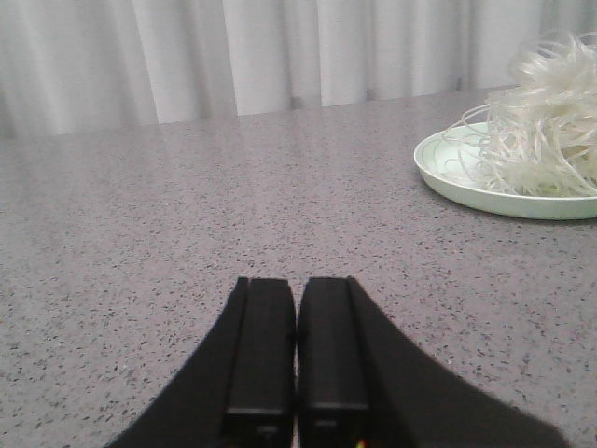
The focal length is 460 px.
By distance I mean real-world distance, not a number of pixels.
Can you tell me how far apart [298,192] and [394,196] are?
0.273ft

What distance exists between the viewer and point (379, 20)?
0.68 metres

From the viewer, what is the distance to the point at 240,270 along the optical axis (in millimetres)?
292

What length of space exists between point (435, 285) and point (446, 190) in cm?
10.7

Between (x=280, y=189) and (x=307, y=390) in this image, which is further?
(x=280, y=189)

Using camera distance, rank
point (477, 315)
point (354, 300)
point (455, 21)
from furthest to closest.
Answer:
point (455, 21) > point (477, 315) > point (354, 300)

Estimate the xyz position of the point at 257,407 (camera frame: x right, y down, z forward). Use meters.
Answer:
(-0.006, 0.032, 0.072)

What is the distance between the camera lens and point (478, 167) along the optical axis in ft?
1.30

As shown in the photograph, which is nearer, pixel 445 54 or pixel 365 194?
pixel 365 194

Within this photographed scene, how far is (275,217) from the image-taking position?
357 millimetres

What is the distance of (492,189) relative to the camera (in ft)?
1.15

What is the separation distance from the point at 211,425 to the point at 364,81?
0.68 metres

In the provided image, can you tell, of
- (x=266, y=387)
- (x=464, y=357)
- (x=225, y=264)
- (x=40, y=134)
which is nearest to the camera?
(x=266, y=387)

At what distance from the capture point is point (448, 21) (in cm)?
66.7

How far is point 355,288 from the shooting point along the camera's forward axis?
108mm

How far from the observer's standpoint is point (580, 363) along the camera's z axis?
0.638 feet

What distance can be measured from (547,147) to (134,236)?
0.992 ft

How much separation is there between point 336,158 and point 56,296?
283 mm

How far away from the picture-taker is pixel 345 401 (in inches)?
2.98

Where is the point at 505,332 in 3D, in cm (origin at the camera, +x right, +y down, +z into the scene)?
(9.6, 6.1, 21.6)

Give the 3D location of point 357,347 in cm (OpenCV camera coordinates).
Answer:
(1.1, 2.8, 8.9)

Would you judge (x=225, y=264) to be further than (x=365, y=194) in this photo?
No
